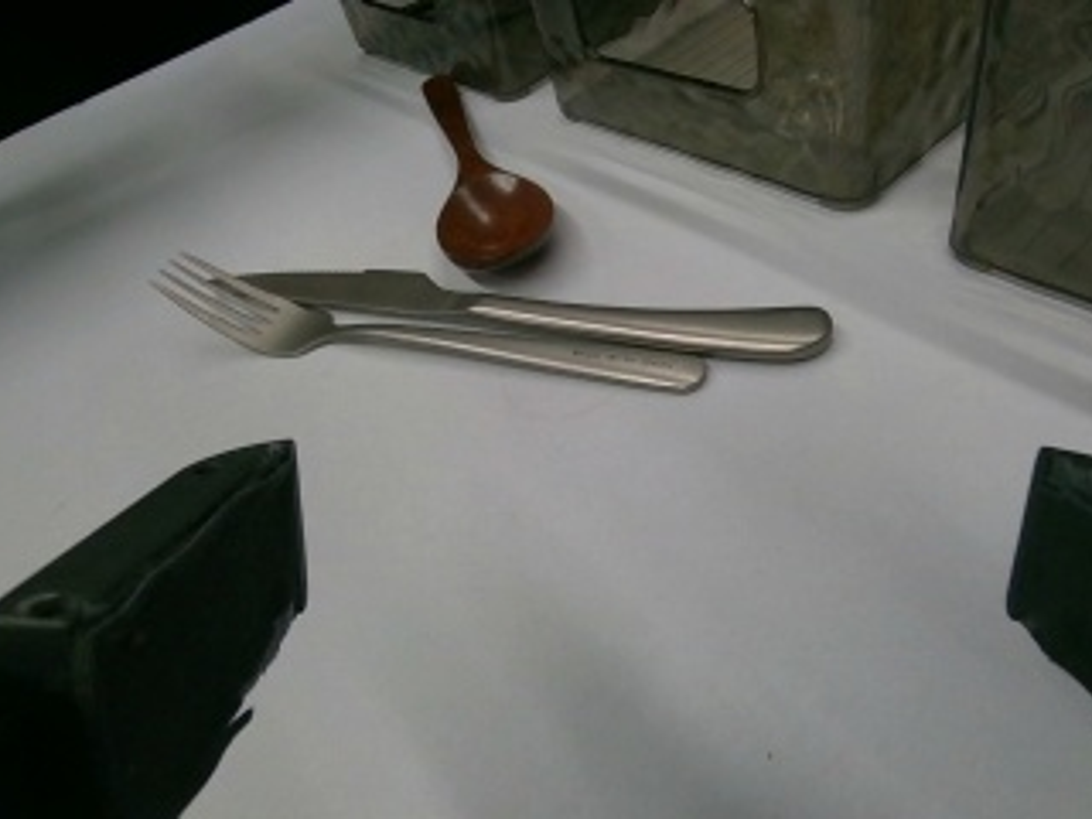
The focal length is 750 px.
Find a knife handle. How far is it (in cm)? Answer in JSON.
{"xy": [762, 332], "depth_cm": 20.1}
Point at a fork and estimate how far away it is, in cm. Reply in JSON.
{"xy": [281, 329], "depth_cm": 25.7}
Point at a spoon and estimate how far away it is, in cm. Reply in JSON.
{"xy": [496, 213], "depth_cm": 24.5}
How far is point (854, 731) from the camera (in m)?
0.137
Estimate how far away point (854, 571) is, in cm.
15.7
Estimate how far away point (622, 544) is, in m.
0.174
